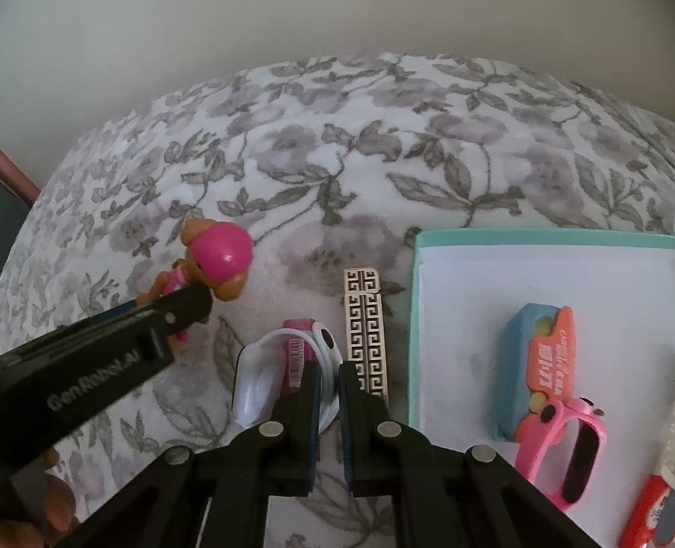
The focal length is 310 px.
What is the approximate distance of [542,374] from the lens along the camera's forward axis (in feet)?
0.379

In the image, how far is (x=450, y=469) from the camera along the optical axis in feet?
0.209

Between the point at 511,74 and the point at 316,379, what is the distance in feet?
1.216

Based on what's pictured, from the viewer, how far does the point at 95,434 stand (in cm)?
17.1

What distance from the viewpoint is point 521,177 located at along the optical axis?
0.187 meters

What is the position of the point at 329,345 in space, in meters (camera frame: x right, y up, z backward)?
(-0.003, -0.033, -0.137)

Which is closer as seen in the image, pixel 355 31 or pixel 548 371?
pixel 548 371

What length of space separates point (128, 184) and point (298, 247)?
0.278 metres

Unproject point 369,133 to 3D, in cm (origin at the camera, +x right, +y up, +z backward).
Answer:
(2.7, 12.0, -24.0)

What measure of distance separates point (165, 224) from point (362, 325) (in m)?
0.209

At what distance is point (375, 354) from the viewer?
0.149 meters

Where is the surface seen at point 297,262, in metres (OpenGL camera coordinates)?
(-0.026, 0.008, -0.199)

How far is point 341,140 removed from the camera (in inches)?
9.57

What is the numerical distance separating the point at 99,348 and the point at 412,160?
0.218m

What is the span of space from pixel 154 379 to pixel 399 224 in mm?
204

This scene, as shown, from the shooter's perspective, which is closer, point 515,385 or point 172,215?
point 515,385

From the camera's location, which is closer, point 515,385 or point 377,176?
point 515,385

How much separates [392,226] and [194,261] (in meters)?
0.122

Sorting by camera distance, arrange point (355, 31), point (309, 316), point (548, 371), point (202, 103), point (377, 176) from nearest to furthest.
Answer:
1. point (548, 371)
2. point (309, 316)
3. point (377, 176)
4. point (355, 31)
5. point (202, 103)

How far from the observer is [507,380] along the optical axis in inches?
4.95

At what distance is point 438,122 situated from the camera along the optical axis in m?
0.231

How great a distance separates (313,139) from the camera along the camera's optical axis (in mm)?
252

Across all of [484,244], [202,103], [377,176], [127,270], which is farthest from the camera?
[202,103]
